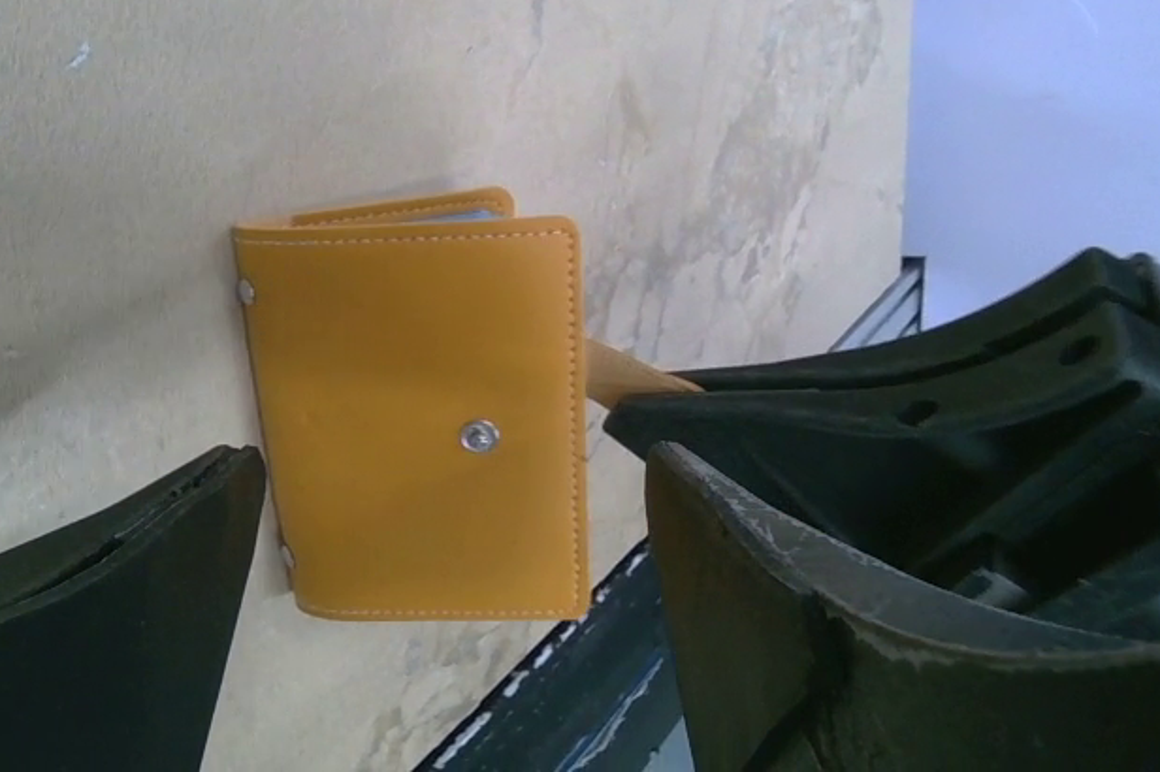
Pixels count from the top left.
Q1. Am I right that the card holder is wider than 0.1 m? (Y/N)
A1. N

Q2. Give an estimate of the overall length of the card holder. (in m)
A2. 0.111 m

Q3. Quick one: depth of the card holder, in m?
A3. 0.184 m

